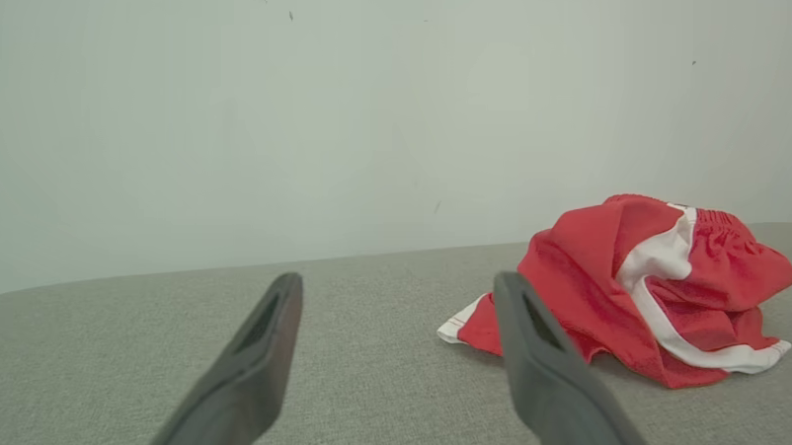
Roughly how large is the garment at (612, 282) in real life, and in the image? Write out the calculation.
Physical span ≈ 15.6 cm
Edge pixels: (520, 264), (760, 312)
Span in the image = √((760 − 520)² + (312 − 264)²) = 245 px
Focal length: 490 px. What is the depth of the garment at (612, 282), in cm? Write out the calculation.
Distance = focal length × physical span / span in the image = 490 × 15.6 / 245 = 31.2 cm
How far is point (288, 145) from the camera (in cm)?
60.1
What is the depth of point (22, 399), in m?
0.297
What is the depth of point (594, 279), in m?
0.307
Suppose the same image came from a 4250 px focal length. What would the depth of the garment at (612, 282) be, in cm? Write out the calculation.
Distance = focal length × physical span / span in the image = 4250 × 15.6 / 245 = 270.6 cm
